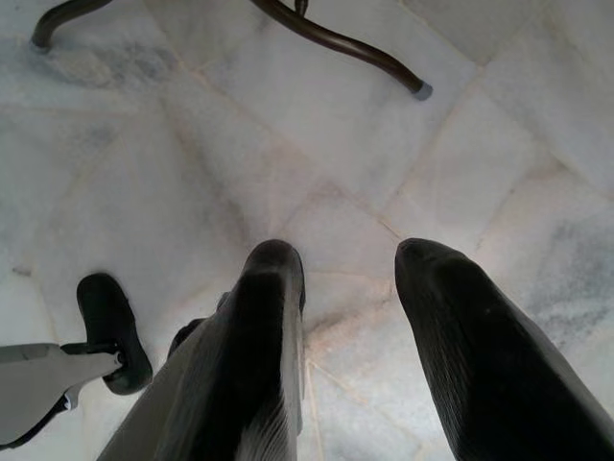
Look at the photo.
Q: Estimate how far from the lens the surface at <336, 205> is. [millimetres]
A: 629
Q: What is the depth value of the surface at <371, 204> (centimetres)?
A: 62.8
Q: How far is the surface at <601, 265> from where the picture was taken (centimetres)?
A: 61.9
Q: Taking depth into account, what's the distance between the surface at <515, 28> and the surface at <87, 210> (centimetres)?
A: 76.8
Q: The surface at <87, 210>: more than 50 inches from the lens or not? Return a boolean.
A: False
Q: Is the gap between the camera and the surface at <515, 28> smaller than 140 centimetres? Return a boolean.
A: True
